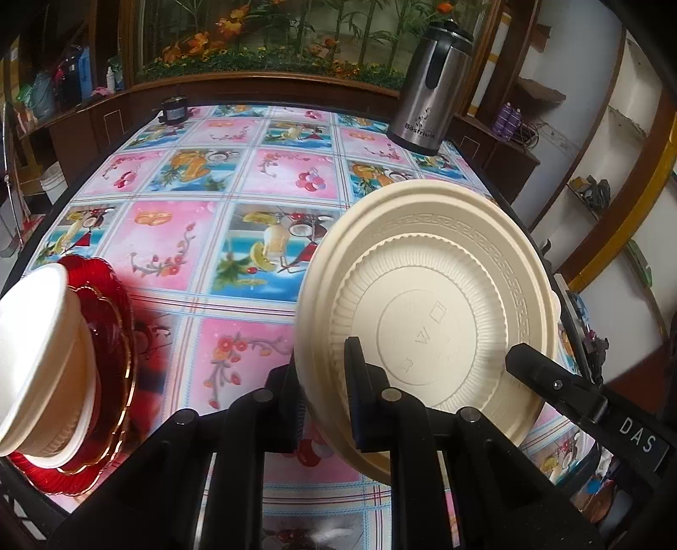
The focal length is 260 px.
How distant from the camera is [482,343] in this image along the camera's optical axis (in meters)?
0.141

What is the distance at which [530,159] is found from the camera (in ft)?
3.566

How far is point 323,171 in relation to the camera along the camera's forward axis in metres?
0.360

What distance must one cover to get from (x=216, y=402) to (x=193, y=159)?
0.351 meters

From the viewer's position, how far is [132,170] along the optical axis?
310mm

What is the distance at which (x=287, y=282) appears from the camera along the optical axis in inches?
9.26

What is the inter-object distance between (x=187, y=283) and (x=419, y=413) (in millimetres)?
217

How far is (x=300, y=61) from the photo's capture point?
3.062 feet

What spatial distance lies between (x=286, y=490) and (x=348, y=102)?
1.386 meters

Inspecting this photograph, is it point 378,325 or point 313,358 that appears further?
point 378,325

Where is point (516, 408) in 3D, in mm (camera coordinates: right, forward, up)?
(103, 99, -71)

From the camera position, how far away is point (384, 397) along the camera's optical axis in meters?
0.073

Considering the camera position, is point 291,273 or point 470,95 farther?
point 470,95

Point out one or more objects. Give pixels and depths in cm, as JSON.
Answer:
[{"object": "red plate", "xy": [112, 322], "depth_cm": 15.0}, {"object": "patterned tablecloth", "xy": [178, 237], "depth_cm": 24.4}, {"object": "steel flask", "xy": [436, 97], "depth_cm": 38.7}]

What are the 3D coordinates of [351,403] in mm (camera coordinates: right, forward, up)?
(8, 76, -40)

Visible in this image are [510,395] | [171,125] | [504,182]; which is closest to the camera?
[510,395]

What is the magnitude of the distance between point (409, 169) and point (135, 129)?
611 millimetres

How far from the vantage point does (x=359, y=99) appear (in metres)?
1.061
